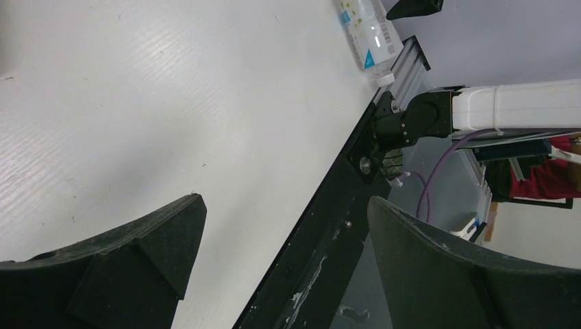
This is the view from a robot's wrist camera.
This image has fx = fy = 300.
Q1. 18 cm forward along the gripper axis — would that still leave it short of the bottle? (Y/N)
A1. Y

